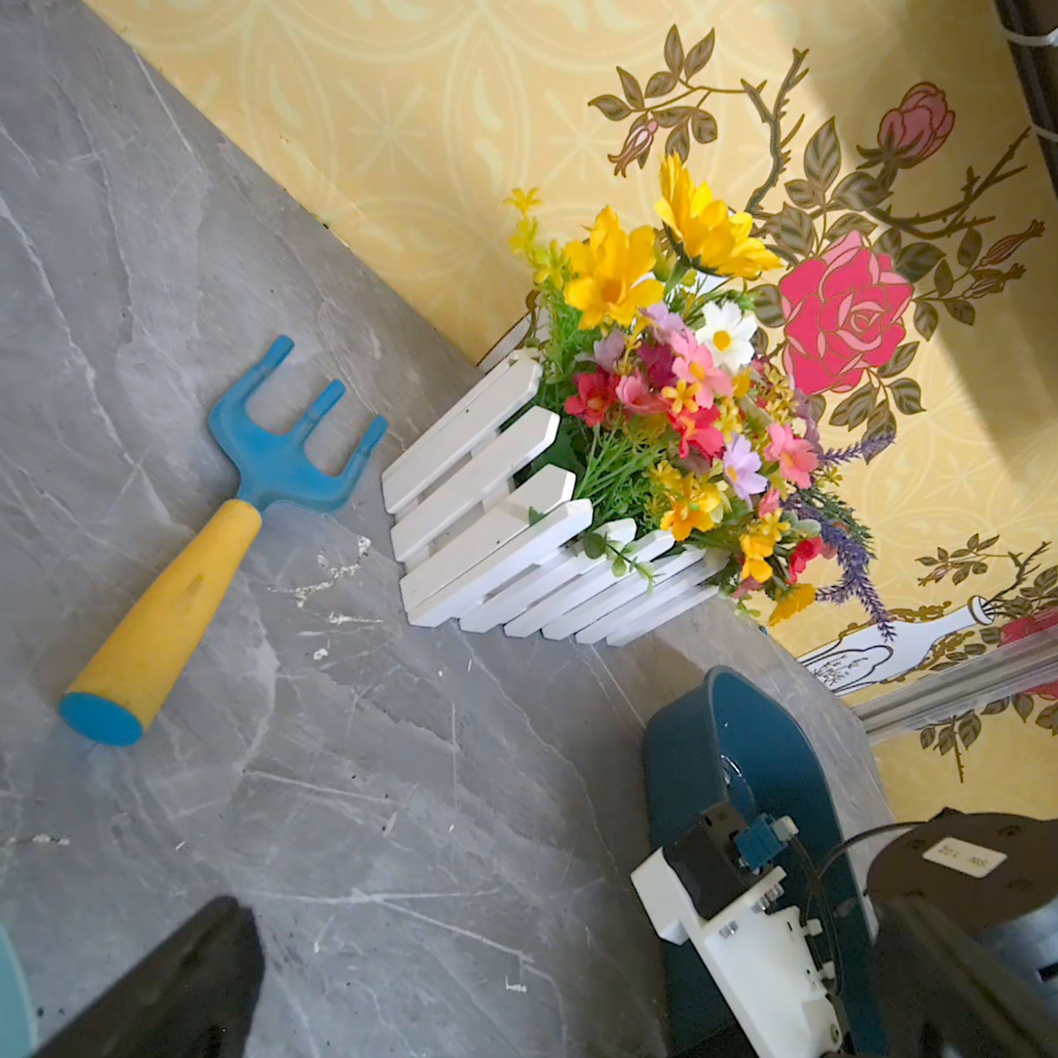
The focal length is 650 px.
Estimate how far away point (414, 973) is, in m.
0.26
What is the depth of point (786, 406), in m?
0.36
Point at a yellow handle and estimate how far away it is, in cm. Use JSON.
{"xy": [114, 699], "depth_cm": 20.0}
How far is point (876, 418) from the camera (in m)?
0.59
